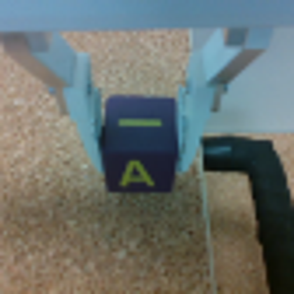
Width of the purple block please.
3.5 cm
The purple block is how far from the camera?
18.2 cm
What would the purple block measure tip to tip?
5.2 cm
